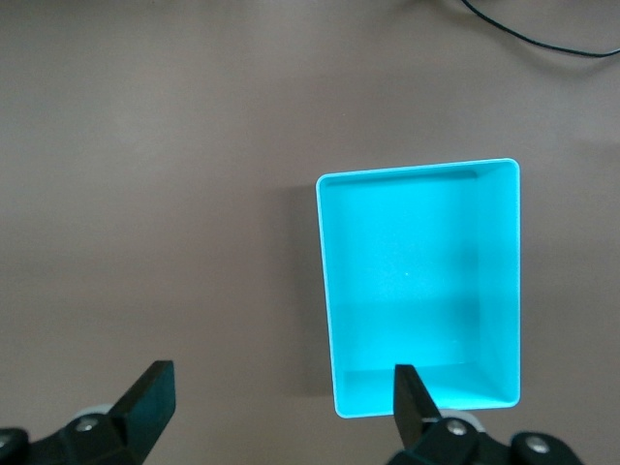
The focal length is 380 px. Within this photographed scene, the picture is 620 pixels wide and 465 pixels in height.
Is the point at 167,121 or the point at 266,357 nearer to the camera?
the point at 167,121

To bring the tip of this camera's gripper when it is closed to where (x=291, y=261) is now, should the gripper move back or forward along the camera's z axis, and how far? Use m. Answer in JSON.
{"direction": "forward", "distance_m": 0.405}

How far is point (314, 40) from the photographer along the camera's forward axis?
51.8cm

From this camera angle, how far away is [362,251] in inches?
22.18

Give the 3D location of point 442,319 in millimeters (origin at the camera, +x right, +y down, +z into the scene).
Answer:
(200, 132, 577)

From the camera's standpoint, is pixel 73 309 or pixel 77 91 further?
pixel 73 309

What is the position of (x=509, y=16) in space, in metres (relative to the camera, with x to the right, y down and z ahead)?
(0.268, -0.296, 0.505)

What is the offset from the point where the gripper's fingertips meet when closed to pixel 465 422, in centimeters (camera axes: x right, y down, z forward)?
(5.4, -0.7, -5.9)

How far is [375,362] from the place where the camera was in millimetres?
592

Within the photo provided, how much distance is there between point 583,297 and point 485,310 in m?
0.152

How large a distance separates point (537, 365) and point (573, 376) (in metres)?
0.061

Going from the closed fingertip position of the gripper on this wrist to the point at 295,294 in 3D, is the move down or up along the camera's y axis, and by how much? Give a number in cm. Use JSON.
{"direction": "down", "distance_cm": 3.4}

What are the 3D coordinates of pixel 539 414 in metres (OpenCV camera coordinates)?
(0.364, 0.289, 0.595)

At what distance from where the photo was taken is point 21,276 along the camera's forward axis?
58.5 cm

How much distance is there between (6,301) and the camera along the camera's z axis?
1.943 feet

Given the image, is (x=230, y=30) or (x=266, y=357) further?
(x=266, y=357)

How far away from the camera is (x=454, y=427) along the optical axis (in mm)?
103

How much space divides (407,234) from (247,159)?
26.0 cm

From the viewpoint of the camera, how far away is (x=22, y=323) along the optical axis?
598 mm

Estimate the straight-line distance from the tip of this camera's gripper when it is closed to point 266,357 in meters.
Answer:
0.456

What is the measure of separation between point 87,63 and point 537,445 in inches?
25.63

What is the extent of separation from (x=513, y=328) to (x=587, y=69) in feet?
1.219

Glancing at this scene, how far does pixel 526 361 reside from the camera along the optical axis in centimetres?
58.2

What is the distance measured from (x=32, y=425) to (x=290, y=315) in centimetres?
48.1

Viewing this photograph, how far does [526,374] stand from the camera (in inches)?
23.06
